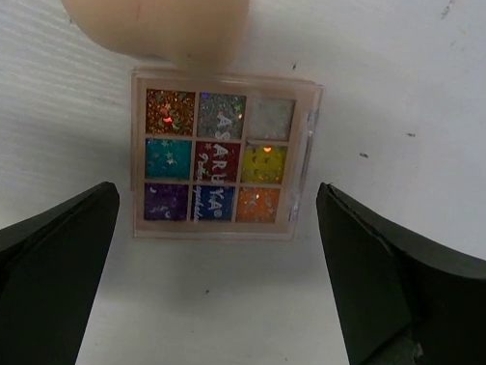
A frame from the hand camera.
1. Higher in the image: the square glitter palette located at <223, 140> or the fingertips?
The square glitter palette located at <223, 140>.
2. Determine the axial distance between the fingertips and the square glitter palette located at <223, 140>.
Roughly 1.6 cm.
